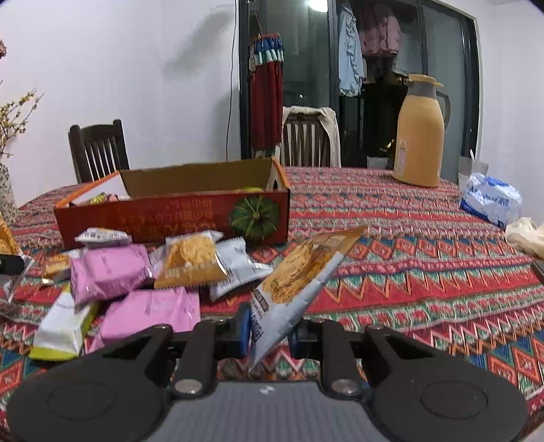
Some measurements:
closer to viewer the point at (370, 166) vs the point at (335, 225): point at (335, 225)
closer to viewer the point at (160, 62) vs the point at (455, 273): point at (455, 273)
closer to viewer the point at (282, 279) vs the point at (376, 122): point at (282, 279)
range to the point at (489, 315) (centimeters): 18.2
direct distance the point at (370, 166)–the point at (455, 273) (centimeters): 370.9
